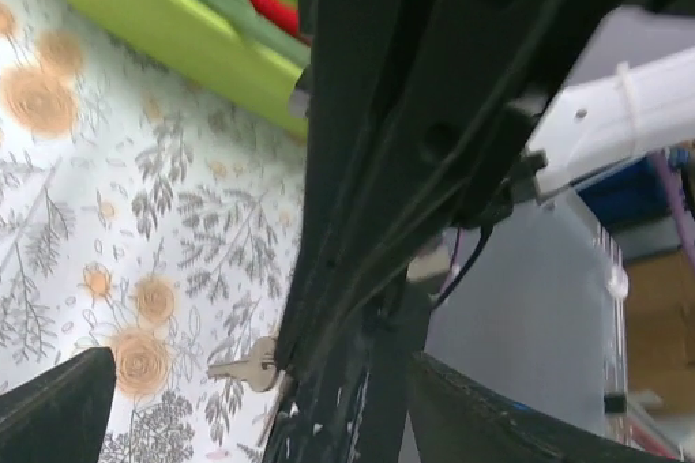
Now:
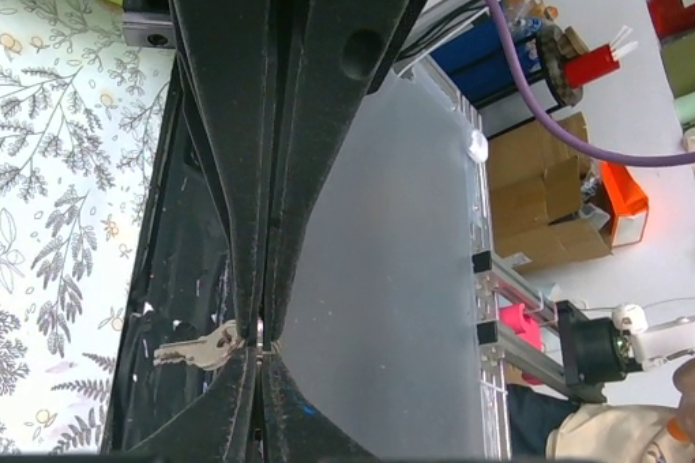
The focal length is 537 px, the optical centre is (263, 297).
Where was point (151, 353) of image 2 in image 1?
[292, 453]
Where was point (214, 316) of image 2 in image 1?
[350, 425]
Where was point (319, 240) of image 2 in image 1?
[452, 362]
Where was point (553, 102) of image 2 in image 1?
out of view
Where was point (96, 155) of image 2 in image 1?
[270, 266]
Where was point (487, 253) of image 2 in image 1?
[622, 397]
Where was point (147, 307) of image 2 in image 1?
[294, 407]
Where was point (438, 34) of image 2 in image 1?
[585, 174]
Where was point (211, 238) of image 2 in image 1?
[356, 351]
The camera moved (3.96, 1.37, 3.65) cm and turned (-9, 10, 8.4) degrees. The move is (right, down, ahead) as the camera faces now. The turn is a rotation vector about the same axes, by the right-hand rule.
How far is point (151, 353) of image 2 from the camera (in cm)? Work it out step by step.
Same point in image 1: (292, 453)
Lens distortion: small
Without the rotation = (292, 453) rotated by (9, -10, -8.4) degrees = (214, 366)
Shift in x = 214 - 151 = 63 px
Pixels from centre = 214 - 263 = -49 px
Depth = (focal length × move right - pixels from centre × move ahead) / shift = (537 × 3.96 - (-49) × 3.65) / 63 = (2126.52 - (-178.85)) / 63 = 2305.37 / 63 = 36.6 cm
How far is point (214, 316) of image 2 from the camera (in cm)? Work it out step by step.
Same point in image 1: (350, 425)
Lens distortion: small
Without the rotation = (350, 425) rotated by (9, -10, -8.4) degrees = (266, 331)
Shift in x = 266 - 214 = 52 px
Pixels from centre = 266 - 263 = 3 px
Depth = (focal length × move right - pixels from centre × move ahead) / shift = (537 × 3.96 - 3 × 3.65) / 52 = (2126.52 - 10.95) / 52 = 2115.57 / 52 = 40.7 cm
